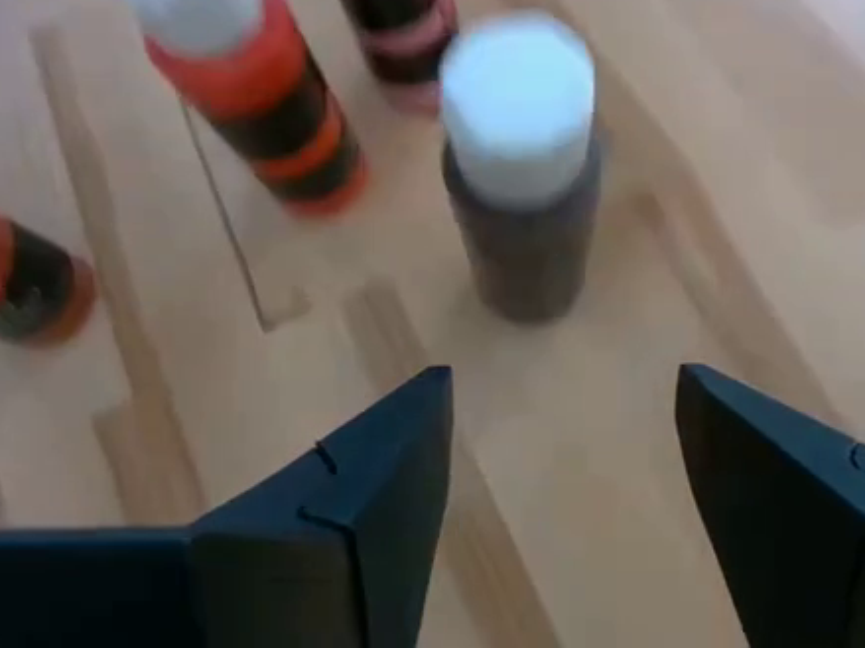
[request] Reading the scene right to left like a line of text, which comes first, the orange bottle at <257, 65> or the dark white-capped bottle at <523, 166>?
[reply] The dark white-capped bottle.
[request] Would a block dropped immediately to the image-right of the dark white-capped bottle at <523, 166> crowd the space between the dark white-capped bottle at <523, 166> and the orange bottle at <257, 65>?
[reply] No.
